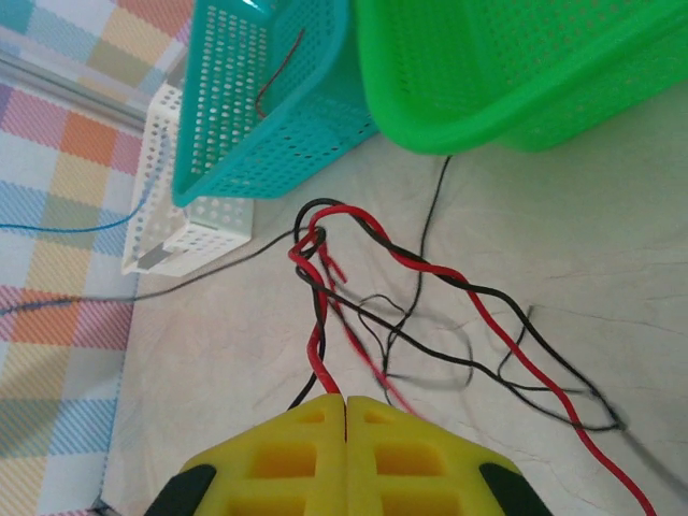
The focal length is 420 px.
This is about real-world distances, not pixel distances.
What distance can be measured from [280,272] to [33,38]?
0.631m

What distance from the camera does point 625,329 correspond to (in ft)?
0.686

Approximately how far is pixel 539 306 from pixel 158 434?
529 millimetres

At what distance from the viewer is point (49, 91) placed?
0.770 m

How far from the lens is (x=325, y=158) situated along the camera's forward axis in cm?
39.6

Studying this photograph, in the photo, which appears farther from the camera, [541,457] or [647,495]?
[541,457]

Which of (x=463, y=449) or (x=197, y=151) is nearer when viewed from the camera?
(x=463, y=449)

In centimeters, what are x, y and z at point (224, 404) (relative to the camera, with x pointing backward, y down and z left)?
(-46.4, 16.0, 12.7)

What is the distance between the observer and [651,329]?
0.201 metres

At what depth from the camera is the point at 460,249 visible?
28.9 cm

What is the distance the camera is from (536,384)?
0.233 m

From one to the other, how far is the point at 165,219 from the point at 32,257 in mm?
283

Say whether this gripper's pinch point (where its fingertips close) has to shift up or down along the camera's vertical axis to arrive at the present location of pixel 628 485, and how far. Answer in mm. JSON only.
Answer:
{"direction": "down", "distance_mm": 69}

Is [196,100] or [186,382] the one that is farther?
[186,382]

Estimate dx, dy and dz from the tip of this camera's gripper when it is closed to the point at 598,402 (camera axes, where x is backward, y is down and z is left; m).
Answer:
(-0.118, 0.037, -0.129)

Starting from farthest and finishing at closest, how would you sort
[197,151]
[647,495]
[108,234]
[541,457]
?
1. [108,234]
2. [197,151]
3. [541,457]
4. [647,495]

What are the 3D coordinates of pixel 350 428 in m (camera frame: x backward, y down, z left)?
(-0.075, 0.030, -0.002)

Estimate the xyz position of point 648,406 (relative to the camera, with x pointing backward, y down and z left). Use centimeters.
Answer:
(-19.6, 6.9, -14.5)

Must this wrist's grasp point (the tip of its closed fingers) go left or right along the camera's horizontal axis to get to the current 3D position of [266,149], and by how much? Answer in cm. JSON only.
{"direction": "left", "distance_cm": 6.2}

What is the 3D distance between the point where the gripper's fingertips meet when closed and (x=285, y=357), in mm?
320

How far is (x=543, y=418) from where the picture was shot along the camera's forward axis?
0.227 meters

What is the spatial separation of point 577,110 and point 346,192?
8.39 inches

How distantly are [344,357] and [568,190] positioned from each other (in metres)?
0.204

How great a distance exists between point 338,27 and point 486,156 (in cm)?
12.9

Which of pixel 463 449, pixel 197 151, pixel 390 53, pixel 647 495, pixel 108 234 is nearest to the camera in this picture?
pixel 463 449

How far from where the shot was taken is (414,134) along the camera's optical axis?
21.0 cm

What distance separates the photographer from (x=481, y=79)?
29.5cm
